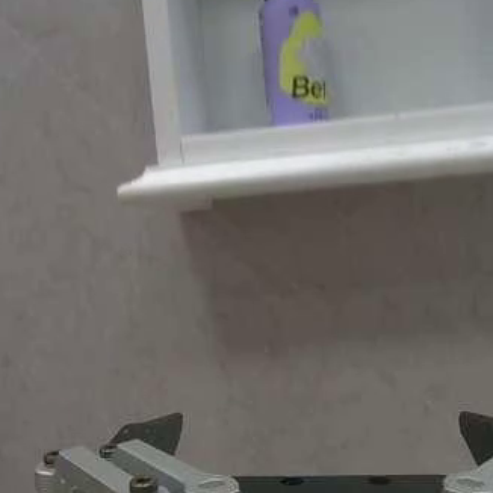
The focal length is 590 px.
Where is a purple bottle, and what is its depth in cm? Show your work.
Location: (294, 44)
Edges: (261, 43), (323, 37)
Size in pixels = √((323 - 261)² + (43 - 37)²) = 62 px
Actual size ≈ 4.4 cm
Depth = focal length · actual size / size in pixels = 590 · 4.4 / 62 = 41.9 cm
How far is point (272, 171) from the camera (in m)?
0.375
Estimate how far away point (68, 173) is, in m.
0.511
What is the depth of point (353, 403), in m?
0.497
